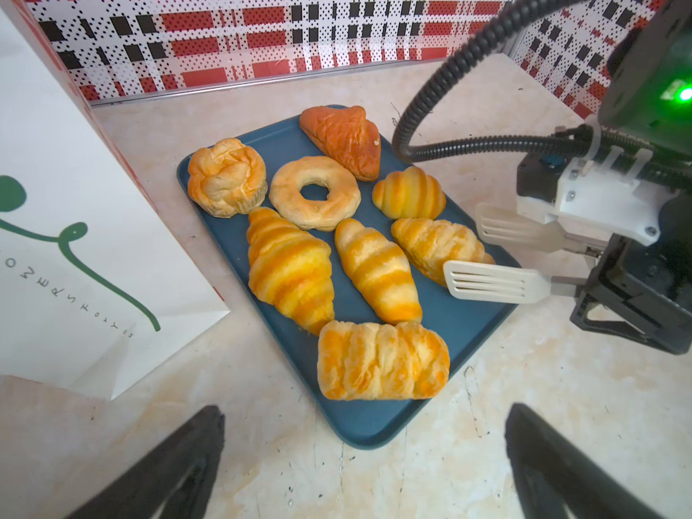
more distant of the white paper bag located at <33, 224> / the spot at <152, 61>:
the spot at <152, 61>
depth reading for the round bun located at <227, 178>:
0.313 m
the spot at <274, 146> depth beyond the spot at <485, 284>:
0.146 m
